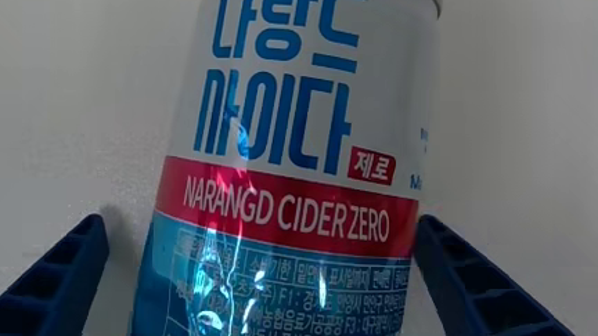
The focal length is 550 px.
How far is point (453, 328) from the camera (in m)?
0.11
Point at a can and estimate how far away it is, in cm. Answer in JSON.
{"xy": [278, 257], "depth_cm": 9.1}
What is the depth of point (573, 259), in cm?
14.0
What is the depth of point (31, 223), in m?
0.14
